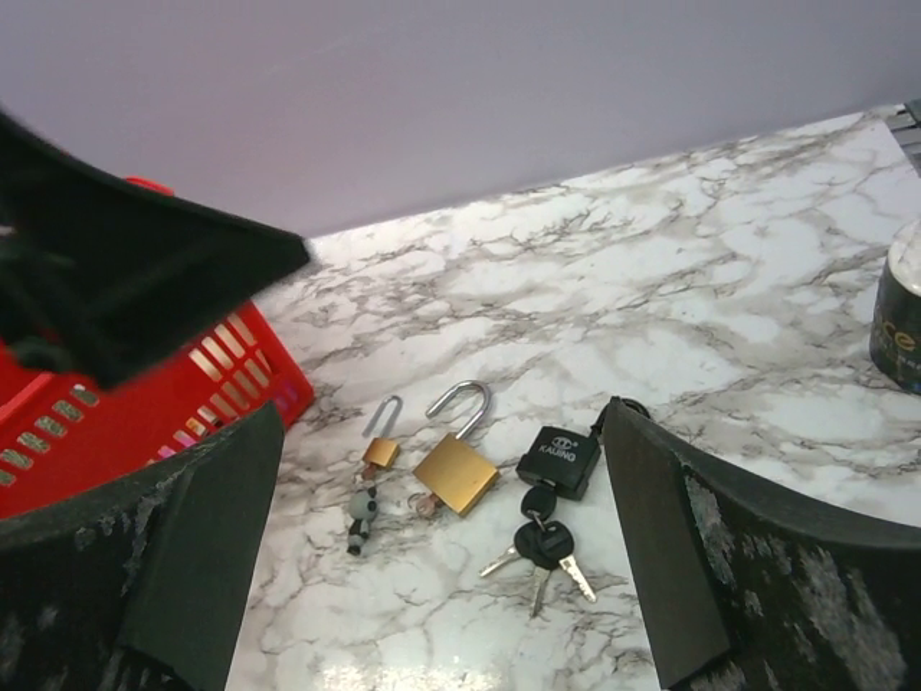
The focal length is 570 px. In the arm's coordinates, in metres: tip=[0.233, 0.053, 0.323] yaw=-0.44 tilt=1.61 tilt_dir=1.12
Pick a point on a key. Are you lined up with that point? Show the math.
Key: pixel (554, 543)
Where the gripper would land if lowered vertically: (623, 680)
Error right in the picture ≈ -0.032 m
Error up in the picture ≈ 0.091 m
Picture right, in the arm's axes = (cos(yaw), sin(yaw)) = (cos(-0.44), sin(-0.44)) = (0.905, -0.426)
Picture up, in the arm's axes = (-sin(yaw), cos(yaw)) = (0.426, 0.905)
Move = error right * picture right + error up * picture up = -0.032 * (0.905, -0.426) + 0.091 * (0.426, 0.905) = (0.010, 0.096) m
Goal = tip + move = (0.233, 0.053) + (0.010, 0.096) = (0.243, 0.149) m
Length of the move = sqrt(0.010^2 + 0.096^2) = 0.097 m
Lined up (within 0.02 m)? 0.097 >= 0.02, so no
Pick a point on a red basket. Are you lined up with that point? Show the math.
Red basket: pixel (72, 438)
Where the gripper would land if lowered vertically: (623, 680)
Error right in the picture ≈ -0.367 m
Error up in the picture ≈ 0.159 m
Picture right, in the arm's axes = (cos(yaw), sin(yaw)) = (cos(-0.44), sin(-0.44)) = (0.905, -0.426)
Picture up, in the arm's axes = (-sin(yaw), cos(yaw)) = (0.426, 0.905)
Move = error right * picture right + error up * picture up = -0.367 * (0.905, -0.426) + 0.159 * (0.426, 0.905) = (-0.264, 0.300) m
Goal = tip + move = (0.233, 0.053) + (-0.264, 0.300) = (-0.031, 0.353) m
Length of the move = sqrt((-0.264)^2 + 0.300^2) = 0.400 m
Lined up (within 0.02 m)? 0.400 >= 0.02, so no
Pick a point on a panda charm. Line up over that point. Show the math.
Panda charm: pixel (363, 504)
Where the gripper would land if lowered vertically: (623, 680)
Error right in the picture ≈ -0.195 m
Error up in the picture ≈ 0.149 m
Picture right, in the arm's axes = (cos(yaw), sin(yaw)) = (cos(-0.44), sin(-0.44)) = (0.905, -0.426)
Picture up, in the arm's axes = (-sin(yaw), cos(yaw)) = (0.426, 0.905)
Move = error right * picture right + error up * picture up = -0.195 * (0.905, -0.426) + 0.149 * (0.426, 0.905) = (-0.113, 0.218) m
Goal = tip + move = (0.233, 0.053) + (-0.113, 0.218) = (0.120, 0.271) m
Length of the move = sqrt((-0.113)^2 + 0.218^2) = 0.246 m
Lined up before moving (within 0.02 m)? 0.246 >= 0.02, so no
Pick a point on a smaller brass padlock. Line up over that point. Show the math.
Smaller brass padlock: pixel (382, 452)
Where the gripper would land if lowered vertically: (623, 680)
Error right in the picture ≈ -0.187 m
Error up in the picture ≈ 0.206 m
Picture right, in the arm's axes = (cos(yaw), sin(yaw)) = (cos(-0.44), sin(-0.44)) = (0.905, -0.426)
Picture up, in the arm's axes = (-sin(yaw), cos(yaw)) = (0.426, 0.905)
Move = error right * picture right + error up * picture up = -0.187 * (0.905, -0.426) + 0.206 * (0.426, 0.905) = (-0.081, 0.266) m
Goal = tip + move = (0.233, 0.053) + (-0.081, 0.266) = (0.152, 0.319) m
Length of the move = sqrt((-0.081)^2 + 0.266^2) = 0.278 m
Lined up before moving (within 0.02 m)? 0.278 >= 0.02, so no
